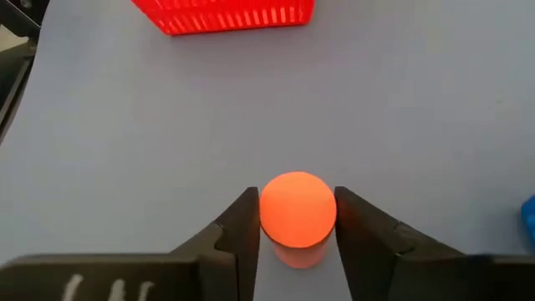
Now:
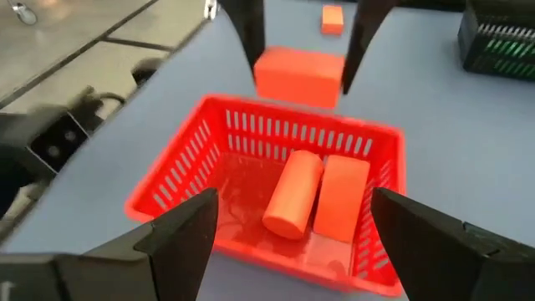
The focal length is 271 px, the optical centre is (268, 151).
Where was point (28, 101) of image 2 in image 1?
out of view
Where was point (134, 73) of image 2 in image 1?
out of view
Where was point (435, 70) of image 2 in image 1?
out of view
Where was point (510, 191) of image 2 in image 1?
out of view
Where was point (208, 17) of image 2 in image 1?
out of view
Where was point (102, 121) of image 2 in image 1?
out of view
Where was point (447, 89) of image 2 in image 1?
out of view
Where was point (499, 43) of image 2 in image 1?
out of view
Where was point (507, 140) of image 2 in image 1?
out of view
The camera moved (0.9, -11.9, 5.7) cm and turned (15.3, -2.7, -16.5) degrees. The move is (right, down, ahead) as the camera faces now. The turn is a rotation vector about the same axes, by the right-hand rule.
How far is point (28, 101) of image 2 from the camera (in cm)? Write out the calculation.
Match in image 1: out of view, so can't triangulate
Estimated depth ≈ 153.2 cm
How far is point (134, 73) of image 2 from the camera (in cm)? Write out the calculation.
Match in image 1: out of view, so can't triangulate
Estimated depth ≈ 33.1 cm
